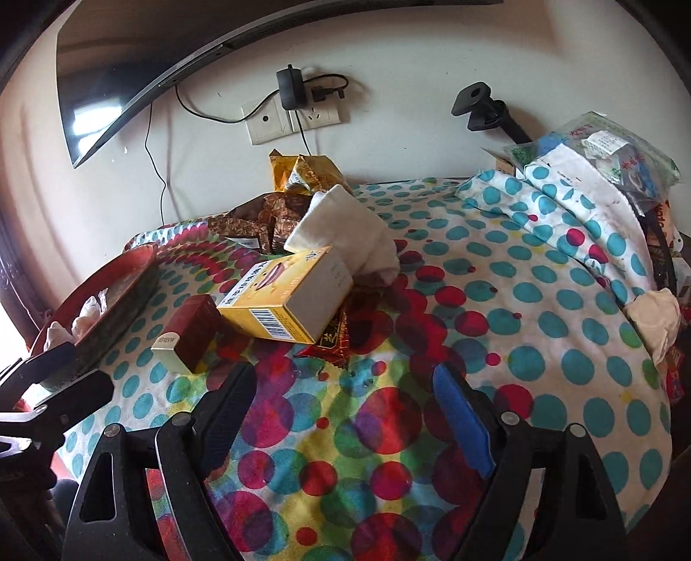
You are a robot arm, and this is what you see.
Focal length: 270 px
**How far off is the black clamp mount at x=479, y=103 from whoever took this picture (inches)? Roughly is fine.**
I'd estimate 10 in.

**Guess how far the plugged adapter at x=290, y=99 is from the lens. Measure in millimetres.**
About 314 mm.

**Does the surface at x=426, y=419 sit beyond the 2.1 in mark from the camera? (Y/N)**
Y.

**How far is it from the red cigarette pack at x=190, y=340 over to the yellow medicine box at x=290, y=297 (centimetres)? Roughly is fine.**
That's roughly 10 cm.

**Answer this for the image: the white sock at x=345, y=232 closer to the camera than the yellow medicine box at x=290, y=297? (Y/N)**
N.

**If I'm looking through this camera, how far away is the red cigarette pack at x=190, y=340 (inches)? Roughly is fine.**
Somewhere near 7 in.

